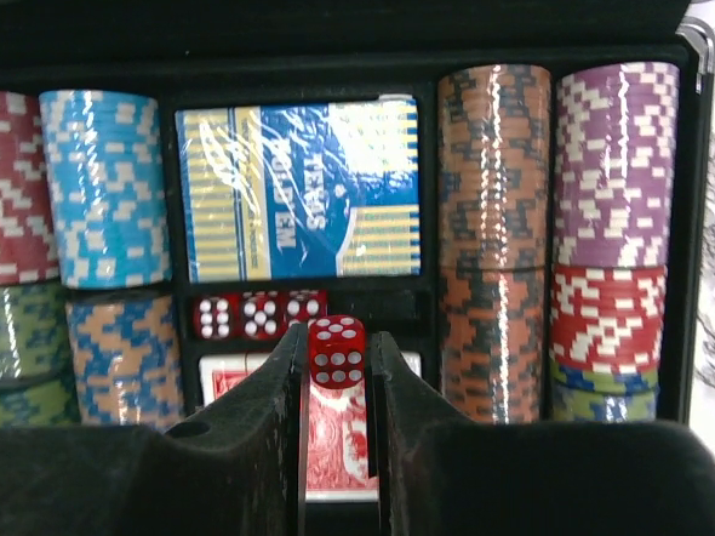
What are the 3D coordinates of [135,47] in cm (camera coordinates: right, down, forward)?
(-7.6, -7.5, 16.4)

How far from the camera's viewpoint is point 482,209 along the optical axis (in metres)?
0.162

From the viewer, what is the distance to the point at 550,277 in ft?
0.598

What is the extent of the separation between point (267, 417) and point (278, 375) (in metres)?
0.023

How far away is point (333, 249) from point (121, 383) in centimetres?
9.3

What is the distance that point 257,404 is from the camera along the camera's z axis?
0.285 ft

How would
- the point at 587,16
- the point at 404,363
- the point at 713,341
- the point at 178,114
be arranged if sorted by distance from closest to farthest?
the point at 404,363 → the point at 587,16 → the point at 178,114 → the point at 713,341

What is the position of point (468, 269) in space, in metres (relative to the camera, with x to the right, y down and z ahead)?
(0.039, 0.001, 0.167)

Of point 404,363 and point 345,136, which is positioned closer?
point 404,363

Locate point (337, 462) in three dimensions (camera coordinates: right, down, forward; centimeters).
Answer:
(-0.8, 8.2, 19.9)

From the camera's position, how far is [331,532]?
198mm

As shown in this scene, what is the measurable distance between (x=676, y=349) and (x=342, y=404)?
0.433 feet

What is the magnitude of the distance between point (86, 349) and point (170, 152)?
7.9 cm

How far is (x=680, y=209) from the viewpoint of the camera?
17.1 centimetres

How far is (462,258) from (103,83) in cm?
14.0

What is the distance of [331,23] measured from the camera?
160 millimetres

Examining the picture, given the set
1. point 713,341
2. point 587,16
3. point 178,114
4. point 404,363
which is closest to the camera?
point 404,363

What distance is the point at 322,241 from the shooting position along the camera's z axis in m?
0.183

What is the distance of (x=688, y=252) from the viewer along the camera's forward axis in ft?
0.561

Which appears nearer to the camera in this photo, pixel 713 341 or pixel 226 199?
pixel 226 199

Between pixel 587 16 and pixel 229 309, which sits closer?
pixel 587 16

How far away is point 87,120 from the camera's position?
0.162 metres

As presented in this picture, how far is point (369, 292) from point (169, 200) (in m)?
0.086
